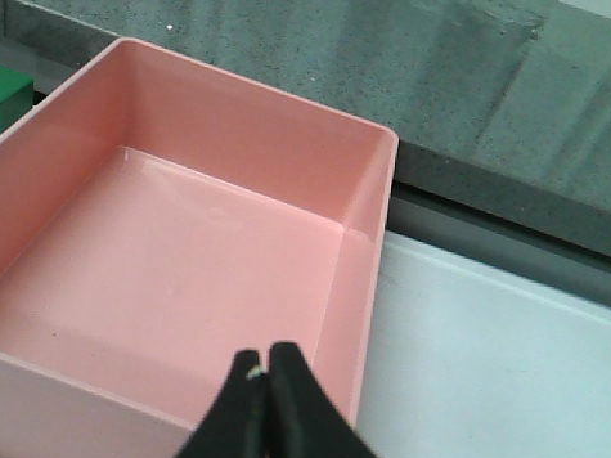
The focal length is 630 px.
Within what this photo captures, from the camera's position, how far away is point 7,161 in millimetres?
373

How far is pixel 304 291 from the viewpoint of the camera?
48.7 cm

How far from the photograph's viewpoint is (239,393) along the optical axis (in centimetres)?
9.4

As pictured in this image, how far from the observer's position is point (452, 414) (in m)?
0.45

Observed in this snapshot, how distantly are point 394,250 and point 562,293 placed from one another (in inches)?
6.33

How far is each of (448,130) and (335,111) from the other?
0.12 m

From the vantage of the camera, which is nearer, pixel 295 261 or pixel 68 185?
pixel 68 185

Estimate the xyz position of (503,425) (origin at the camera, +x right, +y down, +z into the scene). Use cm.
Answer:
(13.7, 13.6, 45.5)

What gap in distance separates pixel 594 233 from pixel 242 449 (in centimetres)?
53.1

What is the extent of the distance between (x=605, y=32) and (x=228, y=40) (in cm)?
65.1

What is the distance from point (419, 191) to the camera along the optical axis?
0.57m

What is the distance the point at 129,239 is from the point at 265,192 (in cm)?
13.9

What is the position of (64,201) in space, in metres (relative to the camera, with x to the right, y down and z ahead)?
(-0.184, -0.021, 0.475)

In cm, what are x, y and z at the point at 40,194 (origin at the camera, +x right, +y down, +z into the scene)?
(-18.4, -2.4, 42.9)

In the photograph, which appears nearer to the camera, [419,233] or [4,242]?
[4,242]

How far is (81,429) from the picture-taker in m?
0.28

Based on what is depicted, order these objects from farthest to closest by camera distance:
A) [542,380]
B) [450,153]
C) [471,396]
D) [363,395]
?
[450,153], [542,380], [471,396], [363,395]

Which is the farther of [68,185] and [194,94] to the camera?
[194,94]

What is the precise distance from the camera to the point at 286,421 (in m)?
0.09

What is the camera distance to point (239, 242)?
1.662 feet

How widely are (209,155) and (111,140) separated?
0.08 meters

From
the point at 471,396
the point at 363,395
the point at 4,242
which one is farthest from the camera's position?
the point at 471,396

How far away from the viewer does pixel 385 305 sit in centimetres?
51.1
